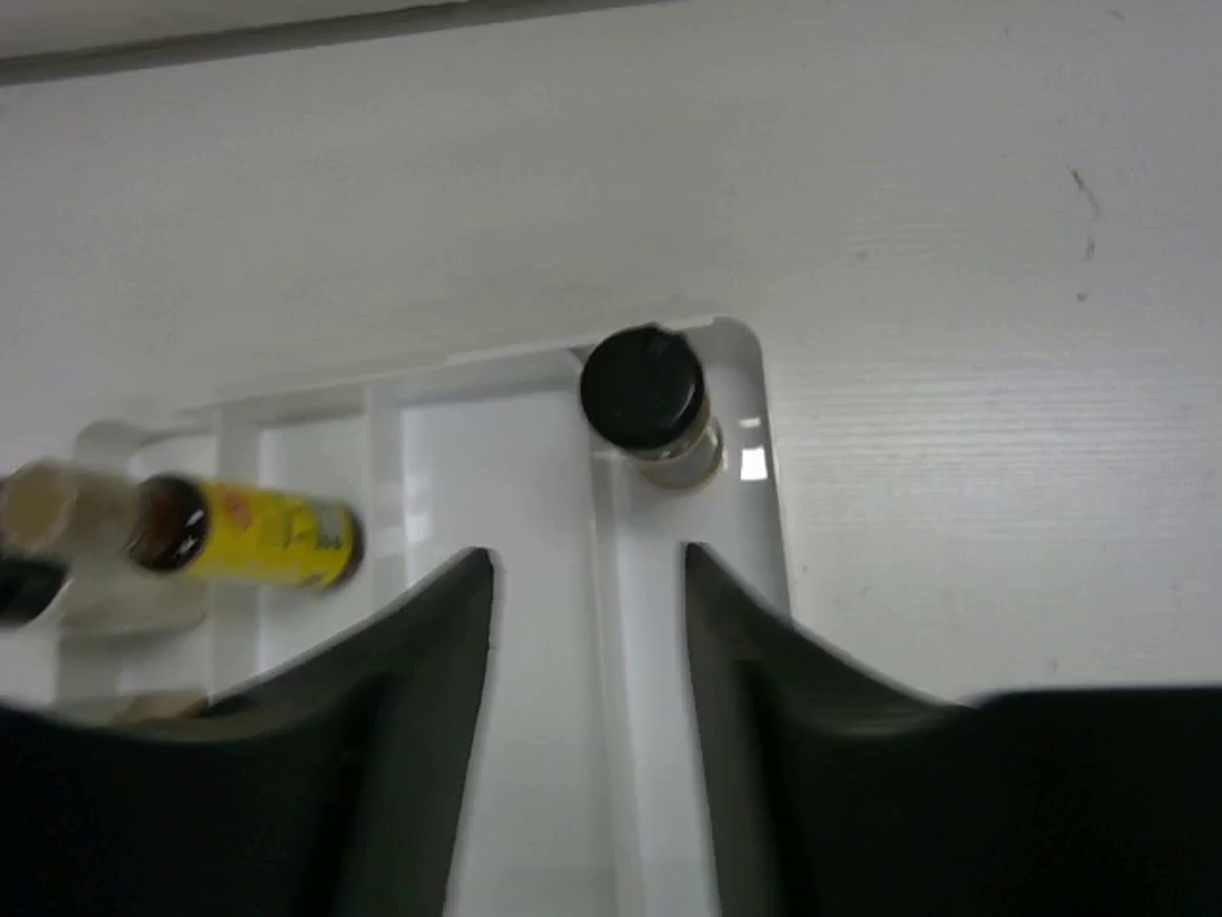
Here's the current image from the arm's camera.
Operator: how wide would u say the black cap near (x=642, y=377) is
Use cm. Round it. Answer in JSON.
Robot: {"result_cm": 4}
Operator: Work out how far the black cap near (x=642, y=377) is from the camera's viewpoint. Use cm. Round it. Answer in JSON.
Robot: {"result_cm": 24}
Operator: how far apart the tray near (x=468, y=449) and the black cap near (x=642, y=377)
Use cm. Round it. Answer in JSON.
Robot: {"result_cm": 14}
